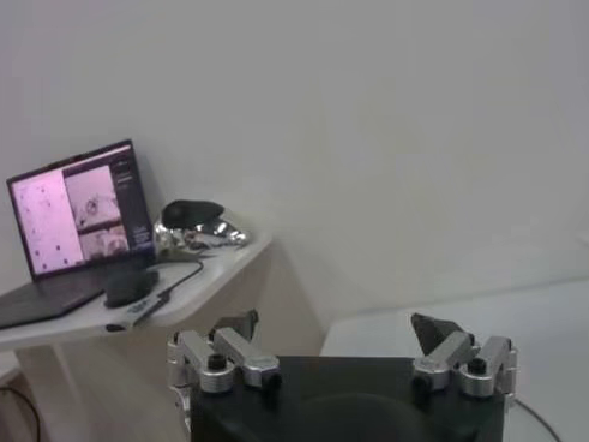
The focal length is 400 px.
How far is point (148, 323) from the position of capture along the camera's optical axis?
507 millimetres

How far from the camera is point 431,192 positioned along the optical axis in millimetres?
714

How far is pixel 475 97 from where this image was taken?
66.1 cm

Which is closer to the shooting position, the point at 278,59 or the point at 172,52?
the point at 278,59

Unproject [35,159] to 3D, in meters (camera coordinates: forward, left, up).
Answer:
(0.998, 0.628, 0.149)

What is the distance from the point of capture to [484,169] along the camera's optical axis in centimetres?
67.9

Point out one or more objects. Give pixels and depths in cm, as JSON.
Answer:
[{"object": "laptop", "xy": [73, 215], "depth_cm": 96.1}]

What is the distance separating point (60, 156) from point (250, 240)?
53.4 centimetres

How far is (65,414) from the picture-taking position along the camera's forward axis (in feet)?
3.759

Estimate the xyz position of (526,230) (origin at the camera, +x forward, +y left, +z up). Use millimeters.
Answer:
(675, -412, -16)

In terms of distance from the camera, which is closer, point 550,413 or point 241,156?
point 550,413

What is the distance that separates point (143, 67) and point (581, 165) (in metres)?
0.859

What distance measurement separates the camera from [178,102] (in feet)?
2.773

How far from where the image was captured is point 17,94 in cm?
97.1

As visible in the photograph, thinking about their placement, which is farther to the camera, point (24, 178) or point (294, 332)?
point (24, 178)

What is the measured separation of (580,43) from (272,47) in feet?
1.705

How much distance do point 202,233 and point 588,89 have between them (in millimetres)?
726

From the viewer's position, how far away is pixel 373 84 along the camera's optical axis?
71.0cm
